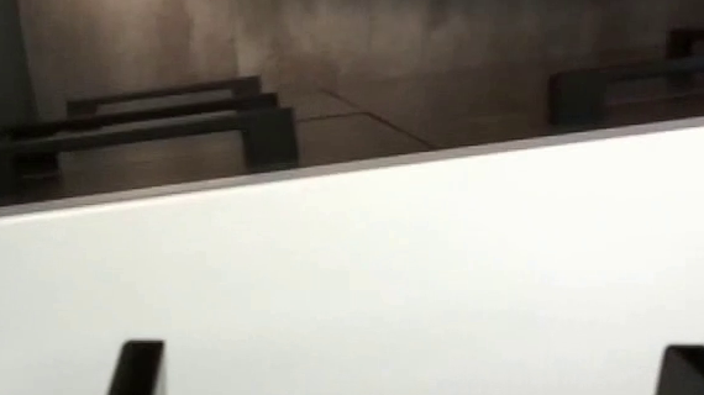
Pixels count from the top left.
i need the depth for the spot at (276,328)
Looking through the camera, the spot at (276,328) is about 19 inches away.

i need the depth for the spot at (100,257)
Looking through the camera, the spot at (100,257) is about 19 inches away.

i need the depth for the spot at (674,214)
Looking through the camera, the spot at (674,214) is about 20 inches away.

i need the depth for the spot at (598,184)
Looking through the camera, the spot at (598,184) is about 20 inches away.

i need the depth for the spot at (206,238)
Looking through the camera, the spot at (206,238) is about 19 inches away.

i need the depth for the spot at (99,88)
Looking through the camera, the spot at (99,88) is about 50 inches away.

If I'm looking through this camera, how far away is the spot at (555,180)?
In camera coordinates, the spot at (555,180) has a depth of 20 inches.

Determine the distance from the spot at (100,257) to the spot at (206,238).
Straight-line distance, the spot at (100,257) to the spot at (206,238): 2 inches.

